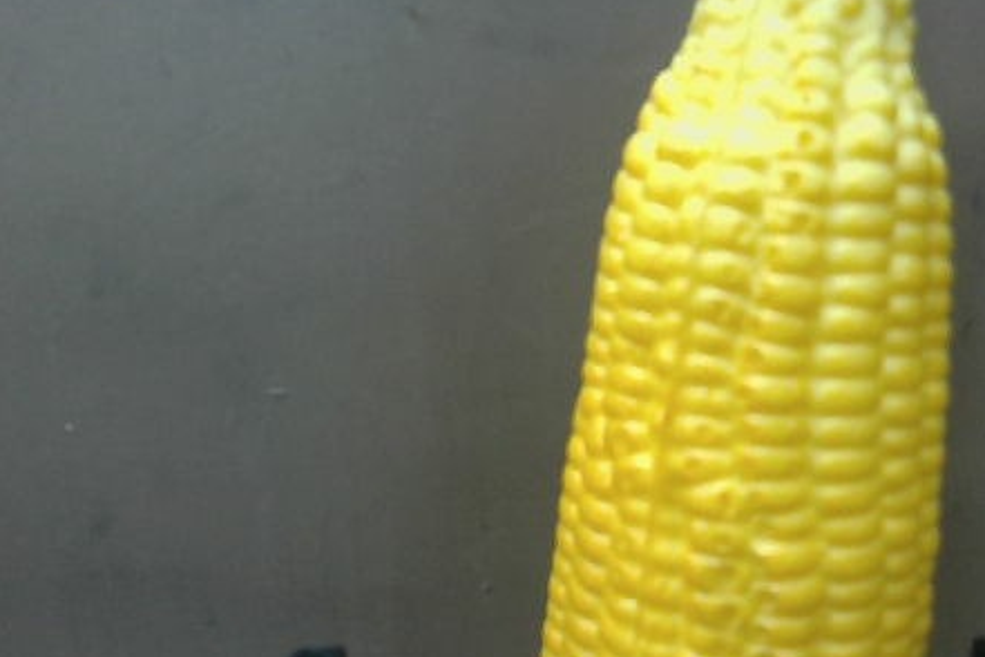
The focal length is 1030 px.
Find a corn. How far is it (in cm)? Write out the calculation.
Pixel: (740, 608)
Edge pixels: (592, 312), (946, 349)
Apparent size = √((946 - 592)² + (349 - 312)²) = 356 px
Real size ≈ 4.1 cm
Depth = focal length · real size / apparent size = 1030 · 4.1 / 356 = 11.9 cm
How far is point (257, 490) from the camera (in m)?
0.173
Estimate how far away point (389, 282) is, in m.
0.160
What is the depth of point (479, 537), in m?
0.168
